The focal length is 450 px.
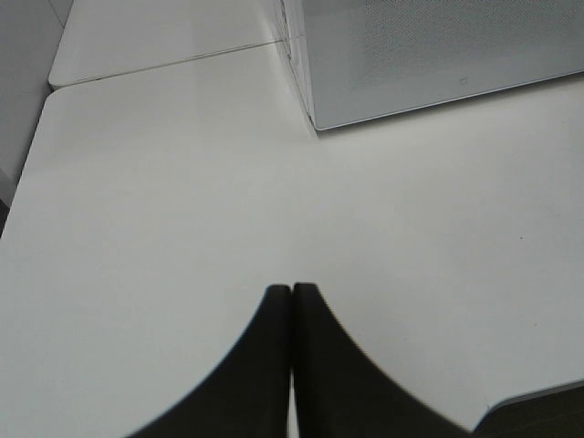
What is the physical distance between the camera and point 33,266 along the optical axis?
481 millimetres

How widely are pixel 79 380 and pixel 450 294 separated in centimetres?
32.5

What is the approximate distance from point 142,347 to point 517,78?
489mm

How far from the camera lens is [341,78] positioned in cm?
48.7

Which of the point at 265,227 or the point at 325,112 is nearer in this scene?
the point at 265,227

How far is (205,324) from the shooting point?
1.327 ft

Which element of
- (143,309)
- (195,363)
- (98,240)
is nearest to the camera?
(195,363)

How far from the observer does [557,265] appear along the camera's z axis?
0.391 m

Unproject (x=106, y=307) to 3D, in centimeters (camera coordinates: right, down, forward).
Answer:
(-17.5, 10.4, 43.2)

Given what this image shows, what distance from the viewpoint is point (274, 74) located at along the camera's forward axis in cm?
64.4

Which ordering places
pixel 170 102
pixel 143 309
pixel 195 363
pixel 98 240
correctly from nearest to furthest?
pixel 195 363 → pixel 143 309 → pixel 98 240 → pixel 170 102

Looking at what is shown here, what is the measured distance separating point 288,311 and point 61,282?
0.434 m

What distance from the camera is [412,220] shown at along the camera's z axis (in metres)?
0.444

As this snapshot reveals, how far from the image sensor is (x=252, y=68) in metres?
0.662

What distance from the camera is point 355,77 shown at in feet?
1.597

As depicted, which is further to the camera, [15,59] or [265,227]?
[15,59]

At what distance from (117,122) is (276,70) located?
23.4 centimetres

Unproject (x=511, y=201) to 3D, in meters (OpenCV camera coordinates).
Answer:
(0.215, 0.002, 0.441)

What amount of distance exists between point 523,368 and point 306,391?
1.071 ft

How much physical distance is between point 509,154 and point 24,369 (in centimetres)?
51.4

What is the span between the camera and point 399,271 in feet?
1.343

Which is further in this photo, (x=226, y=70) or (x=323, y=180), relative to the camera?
(x=226, y=70)

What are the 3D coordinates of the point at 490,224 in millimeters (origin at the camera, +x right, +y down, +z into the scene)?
(189, 23, 428)
